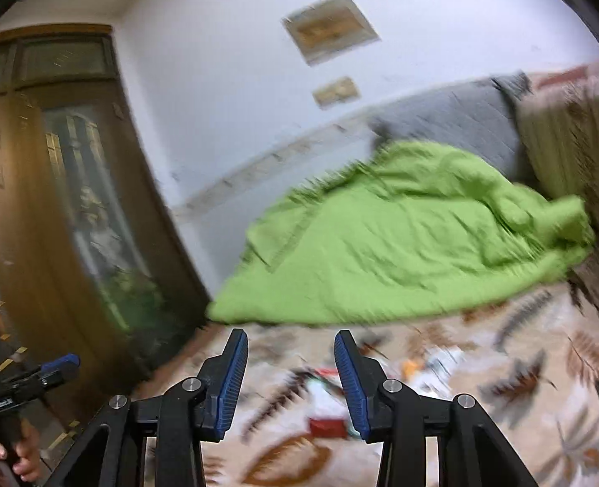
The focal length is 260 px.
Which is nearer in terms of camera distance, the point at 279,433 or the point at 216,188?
the point at 279,433

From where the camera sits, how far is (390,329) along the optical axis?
56.1 centimetres

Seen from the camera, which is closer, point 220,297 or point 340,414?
point 340,414

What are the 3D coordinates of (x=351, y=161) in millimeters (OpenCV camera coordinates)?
(205, -327, 965)

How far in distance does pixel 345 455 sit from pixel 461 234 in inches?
23.72

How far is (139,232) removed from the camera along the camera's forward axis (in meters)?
1.097

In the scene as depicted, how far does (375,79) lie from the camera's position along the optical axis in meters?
0.820

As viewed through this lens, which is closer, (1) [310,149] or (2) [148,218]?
(1) [310,149]

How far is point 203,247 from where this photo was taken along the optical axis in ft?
4.557

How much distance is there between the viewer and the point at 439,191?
67.8 centimetres

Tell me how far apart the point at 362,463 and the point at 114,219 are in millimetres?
1290

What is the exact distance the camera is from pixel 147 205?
1.170m

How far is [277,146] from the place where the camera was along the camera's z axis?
1054 mm

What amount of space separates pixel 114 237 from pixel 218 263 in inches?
23.88

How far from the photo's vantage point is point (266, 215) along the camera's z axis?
97.9 cm

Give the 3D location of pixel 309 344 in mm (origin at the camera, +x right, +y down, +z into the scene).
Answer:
(27, 259, 621)

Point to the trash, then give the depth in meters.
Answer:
[328,423], 0.333 meters

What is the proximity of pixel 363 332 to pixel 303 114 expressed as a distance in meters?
0.855
